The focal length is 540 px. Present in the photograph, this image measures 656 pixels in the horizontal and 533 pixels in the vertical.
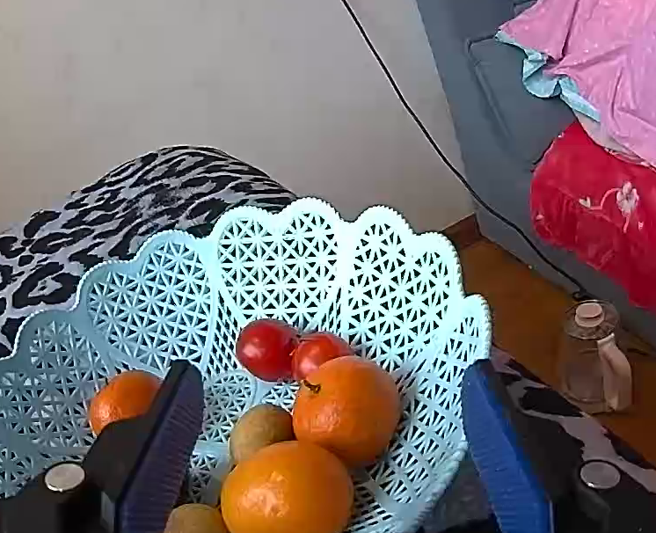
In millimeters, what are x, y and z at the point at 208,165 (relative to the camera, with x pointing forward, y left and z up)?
(518, 117, 98)

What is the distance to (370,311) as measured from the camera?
23.3 centimetres

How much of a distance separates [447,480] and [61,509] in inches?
3.49

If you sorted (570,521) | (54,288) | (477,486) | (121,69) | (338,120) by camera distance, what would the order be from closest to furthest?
(570,521) → (477,486) → (54,288) → (121,69) → (338,120)

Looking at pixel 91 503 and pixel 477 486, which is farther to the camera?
pixel 477 486

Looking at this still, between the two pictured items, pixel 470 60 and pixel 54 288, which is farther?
pixel 470 60

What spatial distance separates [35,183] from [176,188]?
812mm

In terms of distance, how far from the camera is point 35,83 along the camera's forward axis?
1008 millimetres

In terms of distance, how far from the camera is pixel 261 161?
1.245m

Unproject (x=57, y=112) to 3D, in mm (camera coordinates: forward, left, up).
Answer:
(1049, 595, 332)

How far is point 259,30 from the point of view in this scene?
113.6 cm

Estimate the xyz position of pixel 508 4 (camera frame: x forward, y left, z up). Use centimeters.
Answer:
(113.9, -43.6, 62.2)

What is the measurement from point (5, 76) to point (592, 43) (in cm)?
123.6

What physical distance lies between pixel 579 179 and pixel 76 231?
0.941 metres

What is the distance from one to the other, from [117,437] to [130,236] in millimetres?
354

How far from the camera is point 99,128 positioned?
109.5 centimetres

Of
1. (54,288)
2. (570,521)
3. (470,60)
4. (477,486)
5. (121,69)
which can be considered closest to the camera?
(570,521)

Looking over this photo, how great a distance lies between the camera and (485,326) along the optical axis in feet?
0.503

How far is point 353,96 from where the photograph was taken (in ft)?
4.135

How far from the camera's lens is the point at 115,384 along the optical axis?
0.696 ft

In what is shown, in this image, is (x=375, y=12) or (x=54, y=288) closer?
(x=54, y=288)

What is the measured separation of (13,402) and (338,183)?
45.81 inches

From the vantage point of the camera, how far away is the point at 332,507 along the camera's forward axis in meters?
0.150
